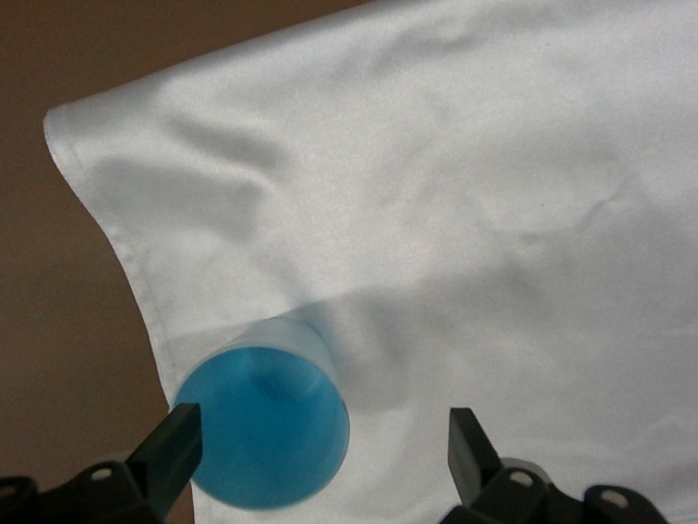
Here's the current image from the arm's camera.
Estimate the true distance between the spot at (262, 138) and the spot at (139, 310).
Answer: 0.132 meters
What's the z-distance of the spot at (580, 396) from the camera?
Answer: 0.252 meters
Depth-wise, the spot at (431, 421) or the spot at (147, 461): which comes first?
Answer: The spot at (147, 461)
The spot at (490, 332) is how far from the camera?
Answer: 0.251 meters
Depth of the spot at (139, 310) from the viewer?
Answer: 0.262 meters
